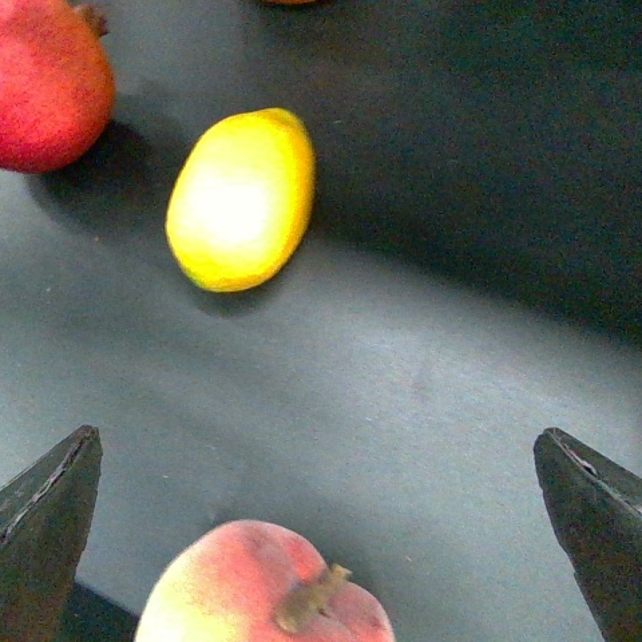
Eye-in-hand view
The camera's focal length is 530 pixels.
Cam-frame TCP up/down to face the pomegranate located at (10, 80): Up
gripper advance to level with the lemon located at (240, 201): 12.3 cm
left-right and up-down from the gripper's centerline to the lemon located at (240, 201): Left: 2.0 cm; up: 1.0 cm
measured fingertip distance to the peach located at (262, 590): 7.7 cm
lateral correction for the pomegranate located at (10, 80): Left: 11.2 cm
fingertip plane to the pomegranate located at (10, 80): 15.5 cm
